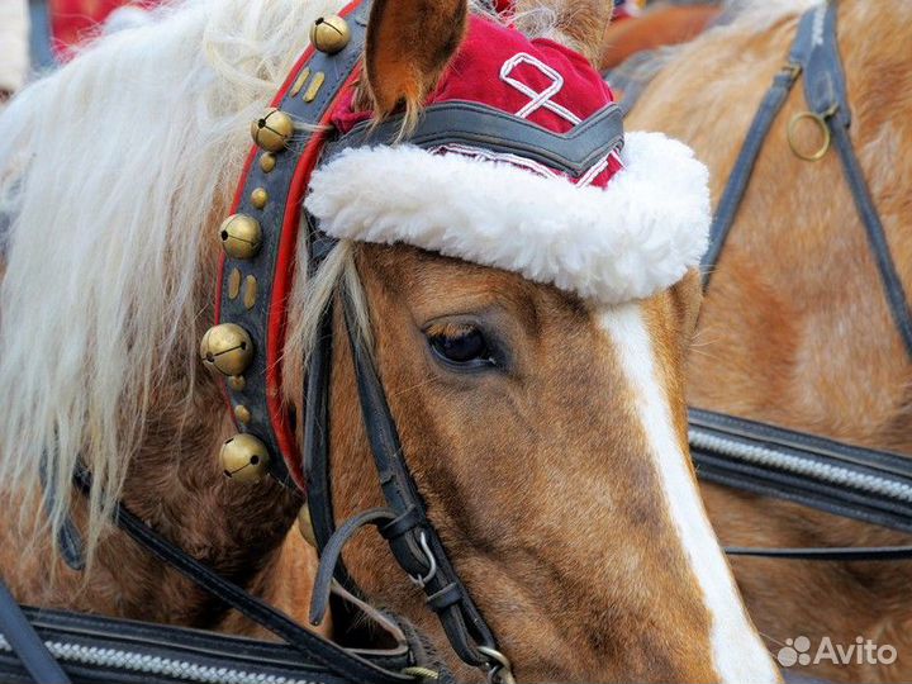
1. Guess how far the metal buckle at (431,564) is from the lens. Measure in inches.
53.1 in
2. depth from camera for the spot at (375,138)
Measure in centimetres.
135.6 cm
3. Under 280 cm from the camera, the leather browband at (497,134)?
yes
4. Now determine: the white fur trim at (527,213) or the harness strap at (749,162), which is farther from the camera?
the harness strap
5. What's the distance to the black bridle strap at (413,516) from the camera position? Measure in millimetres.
1354 mm
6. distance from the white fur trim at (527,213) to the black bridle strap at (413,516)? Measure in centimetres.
23.3 cm
